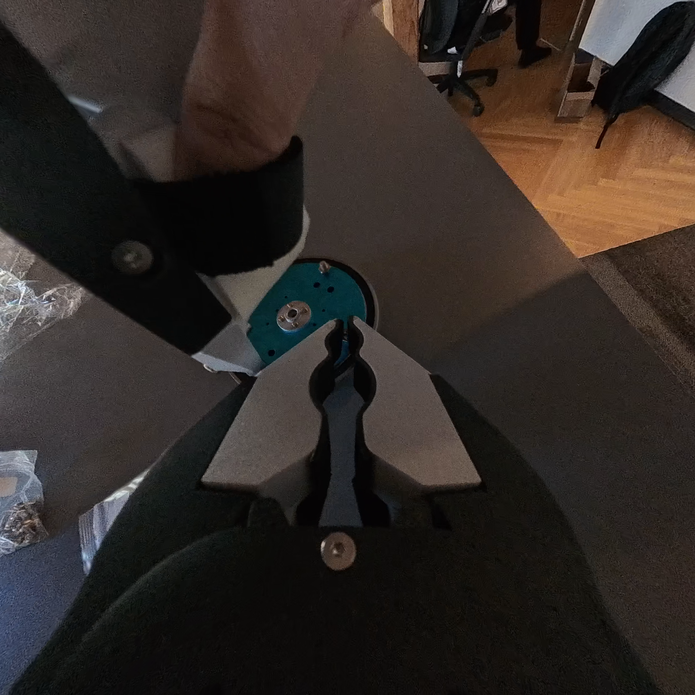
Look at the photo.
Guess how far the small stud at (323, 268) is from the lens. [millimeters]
About 173 mm
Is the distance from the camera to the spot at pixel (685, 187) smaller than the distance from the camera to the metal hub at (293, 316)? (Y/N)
N
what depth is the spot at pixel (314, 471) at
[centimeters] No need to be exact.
About 7 cm
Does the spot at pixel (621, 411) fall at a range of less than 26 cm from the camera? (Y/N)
Y
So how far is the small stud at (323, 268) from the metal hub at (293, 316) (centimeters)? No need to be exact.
About 3 cm
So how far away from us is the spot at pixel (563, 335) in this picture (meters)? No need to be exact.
About 0.16 m
